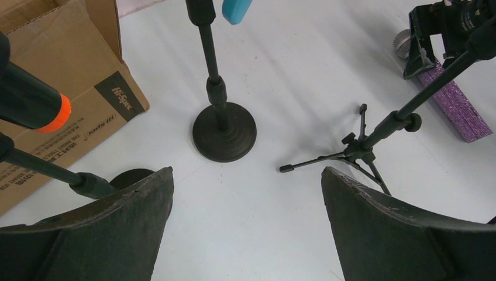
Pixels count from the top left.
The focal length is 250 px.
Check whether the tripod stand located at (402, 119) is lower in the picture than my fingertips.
no
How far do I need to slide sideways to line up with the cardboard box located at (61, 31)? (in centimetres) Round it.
19 centimetres to the left
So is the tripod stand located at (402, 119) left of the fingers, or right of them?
right
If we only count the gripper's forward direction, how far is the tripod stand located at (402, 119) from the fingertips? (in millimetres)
approx. 109 millimetres
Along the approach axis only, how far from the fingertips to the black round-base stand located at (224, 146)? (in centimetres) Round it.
approx. 18 centimetres
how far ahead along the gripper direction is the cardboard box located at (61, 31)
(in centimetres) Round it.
approx. 17 centimetres
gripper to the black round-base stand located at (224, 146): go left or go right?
left
